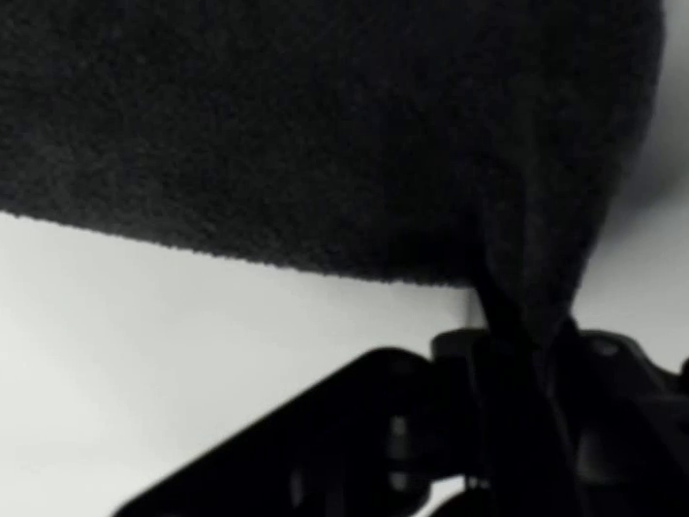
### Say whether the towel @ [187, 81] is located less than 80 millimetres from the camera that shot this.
No.

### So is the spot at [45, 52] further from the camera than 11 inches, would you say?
No.

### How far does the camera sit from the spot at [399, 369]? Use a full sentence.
From where the picture was taken, the spot at [399, 369] is about 11.9 centimetres away.

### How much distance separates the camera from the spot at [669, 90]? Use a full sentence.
The depth of the spot at [669, 90] is 15.2 centimetres.

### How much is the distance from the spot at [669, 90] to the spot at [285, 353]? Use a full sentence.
The actual distance between the spot at [669, 90] and the spot at [285, 353] is close to 10.5 centimetres.

